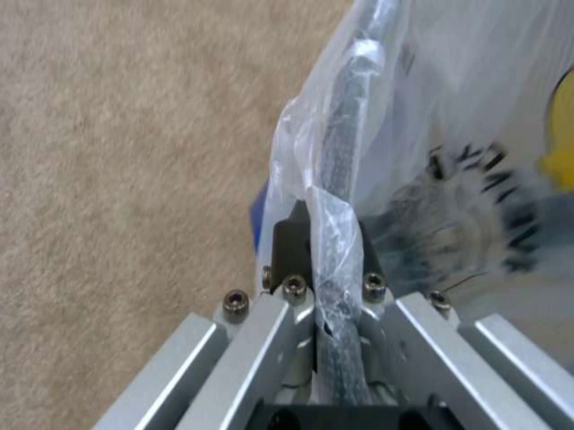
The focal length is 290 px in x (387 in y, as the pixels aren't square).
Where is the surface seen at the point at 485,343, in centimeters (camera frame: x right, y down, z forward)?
(5.4, 2.6, 7.7)

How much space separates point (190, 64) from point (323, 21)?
19.6 cm

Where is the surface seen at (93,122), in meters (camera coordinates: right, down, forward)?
(-0.238, -0.088, 0.354)

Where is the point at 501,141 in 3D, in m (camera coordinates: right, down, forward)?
(0.152, -0.040, 0.201)

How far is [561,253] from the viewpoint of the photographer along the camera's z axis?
0.655 ft

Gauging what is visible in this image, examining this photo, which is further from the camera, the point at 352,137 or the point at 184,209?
the point at 184,209

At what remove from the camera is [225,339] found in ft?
0.28

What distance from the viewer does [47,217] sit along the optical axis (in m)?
0.33

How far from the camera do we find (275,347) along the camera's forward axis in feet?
0.27

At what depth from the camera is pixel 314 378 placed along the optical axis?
10.0 centimetres

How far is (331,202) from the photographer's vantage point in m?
0.11

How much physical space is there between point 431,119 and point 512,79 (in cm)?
4.8

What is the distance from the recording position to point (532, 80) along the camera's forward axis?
0.18 m

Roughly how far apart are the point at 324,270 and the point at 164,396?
5.6cm

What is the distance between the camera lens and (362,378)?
95 millimetres

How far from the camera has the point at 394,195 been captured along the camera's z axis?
24.8cm

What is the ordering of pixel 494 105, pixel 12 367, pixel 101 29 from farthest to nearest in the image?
pixel 101 29 > pixel 12 367 > pixel 494 105

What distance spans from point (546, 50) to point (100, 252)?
40.6 centimetres

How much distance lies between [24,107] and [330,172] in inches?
16.82

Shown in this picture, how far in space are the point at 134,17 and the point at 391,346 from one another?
445 millimetres

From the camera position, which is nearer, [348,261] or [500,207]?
[348,261]

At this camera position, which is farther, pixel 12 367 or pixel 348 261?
pixel 12 367

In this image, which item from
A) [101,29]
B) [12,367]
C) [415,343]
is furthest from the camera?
[101,29]
